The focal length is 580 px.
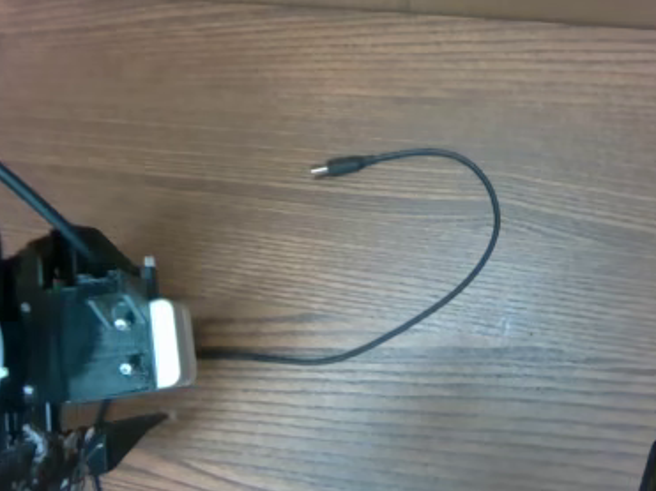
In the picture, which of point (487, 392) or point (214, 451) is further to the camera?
point (214, 451)

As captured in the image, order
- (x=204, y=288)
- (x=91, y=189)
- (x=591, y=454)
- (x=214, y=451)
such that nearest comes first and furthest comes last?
(x=591, y=454) → (x=214, y=451) → (x=204, y=288) → (x=91, y=189)

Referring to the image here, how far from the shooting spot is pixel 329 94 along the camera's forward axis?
469mm

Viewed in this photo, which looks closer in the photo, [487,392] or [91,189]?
[487,392]

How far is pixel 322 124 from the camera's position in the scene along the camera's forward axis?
464 millimetres

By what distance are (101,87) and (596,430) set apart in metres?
0.481

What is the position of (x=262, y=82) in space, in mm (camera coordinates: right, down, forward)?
(-54, -136, 484)

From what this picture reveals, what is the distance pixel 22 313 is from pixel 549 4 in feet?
1.344

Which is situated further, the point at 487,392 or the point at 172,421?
the point at 172,421

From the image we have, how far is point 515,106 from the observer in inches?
17.12

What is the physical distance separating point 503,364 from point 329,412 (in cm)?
12.7

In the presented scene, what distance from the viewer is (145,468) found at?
42.7 centimetres

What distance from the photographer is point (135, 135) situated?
49.6 centimetres

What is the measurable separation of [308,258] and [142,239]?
139 mm

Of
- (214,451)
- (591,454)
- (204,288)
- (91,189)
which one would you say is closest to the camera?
(591,454)

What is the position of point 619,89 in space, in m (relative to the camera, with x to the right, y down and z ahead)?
(0.221, -0.119, 0.421)

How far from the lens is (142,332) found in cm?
26.8

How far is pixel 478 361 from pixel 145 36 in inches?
15.55

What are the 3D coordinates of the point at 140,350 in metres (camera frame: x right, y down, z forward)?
(-0.086, 0.048, 0.269)

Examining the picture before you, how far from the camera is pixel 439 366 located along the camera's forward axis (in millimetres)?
401

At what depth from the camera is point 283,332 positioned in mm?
430

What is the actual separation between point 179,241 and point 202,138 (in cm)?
8.8

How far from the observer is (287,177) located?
1.505ft
